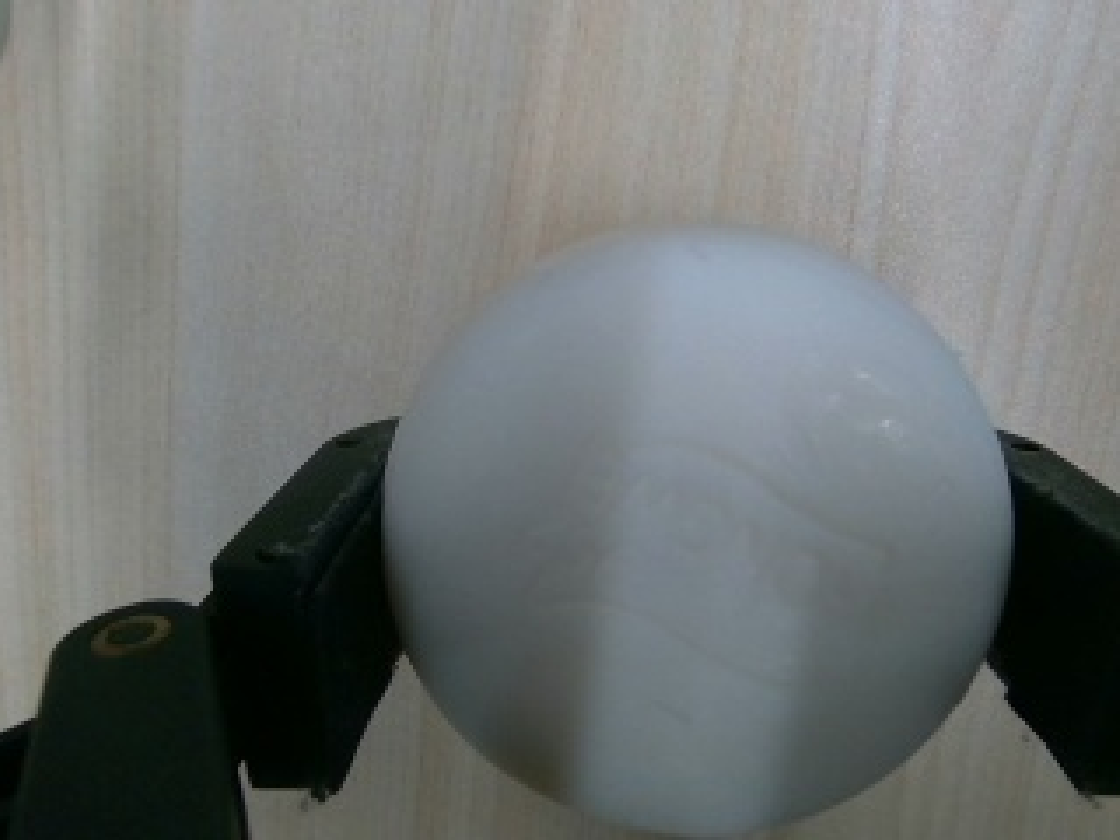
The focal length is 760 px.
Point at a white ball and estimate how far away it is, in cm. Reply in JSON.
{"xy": [698, 516], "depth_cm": 6.7}
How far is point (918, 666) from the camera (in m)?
0.07
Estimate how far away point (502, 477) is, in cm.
7.0
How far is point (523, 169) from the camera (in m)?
0.12
